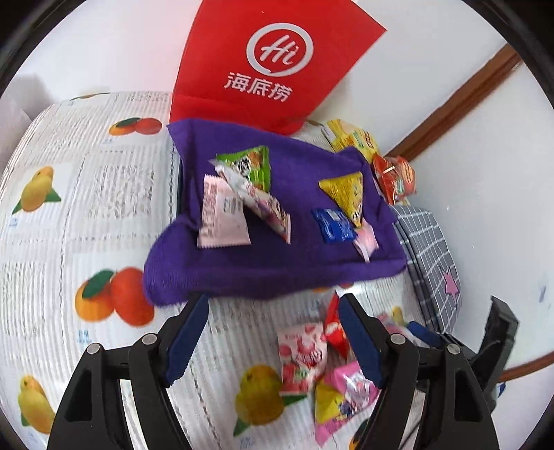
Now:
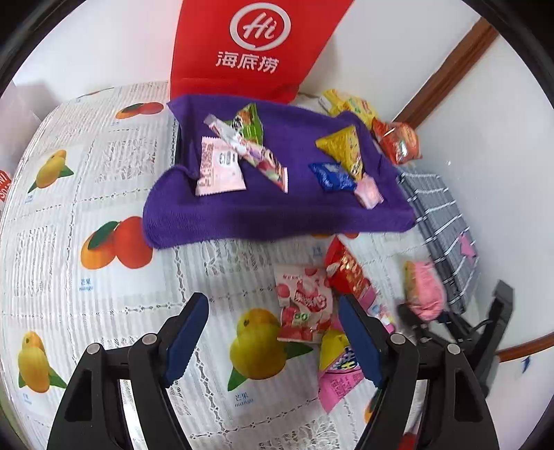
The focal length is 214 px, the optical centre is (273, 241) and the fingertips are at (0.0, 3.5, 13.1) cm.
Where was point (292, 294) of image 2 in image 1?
[293, 353]
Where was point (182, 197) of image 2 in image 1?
[185, 255]
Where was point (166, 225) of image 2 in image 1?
[169, 285]
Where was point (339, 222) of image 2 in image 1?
[339, 278]
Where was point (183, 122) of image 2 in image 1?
[185, 156]
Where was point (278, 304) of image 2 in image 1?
[279, 361]
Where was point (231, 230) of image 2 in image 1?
[236, 291]
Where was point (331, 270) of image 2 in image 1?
[330, 330]
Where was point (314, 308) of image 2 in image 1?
[312, 363]
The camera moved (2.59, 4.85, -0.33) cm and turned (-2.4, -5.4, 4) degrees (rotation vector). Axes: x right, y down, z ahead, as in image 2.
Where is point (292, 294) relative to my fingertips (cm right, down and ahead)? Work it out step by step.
Match in image 1: (293, 353)
Lens distortion: too large to triangulate
Depth by eye ≈ 18.4 cm
Right of the camera ≈ 1.7 cm
Down from the camera ≈ 4.7 cm
From the fingertips = (right, down, depth) − fingertips = (1.7, 4.7, 18.4) − (0.0, 3.5, 13.1) = (1.7, 1.2, 5.3) cm
If I closed now, would that point be between the fingertips? no
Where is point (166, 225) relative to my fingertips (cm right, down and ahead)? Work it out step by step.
Match in image 1: (169, 285)
Lens distortion: too large to triangulate
Depth by eye ≈ 16.3 cm
Right of the camera ≈ -8.9 cm
Down from the camera ≈ -1.3 cm
From the fingertips = (right, down, depth) − fingertips = (-8.9, -1.3, 16.3) − (0.0, 3.5, 13.1) = (-8.9, -4.8, 3.2) cm
If I closed now, would that point be between the fingertips? no
